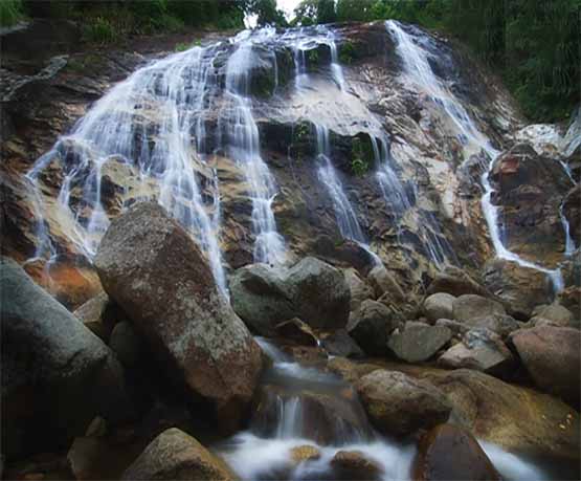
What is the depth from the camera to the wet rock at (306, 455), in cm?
393.9
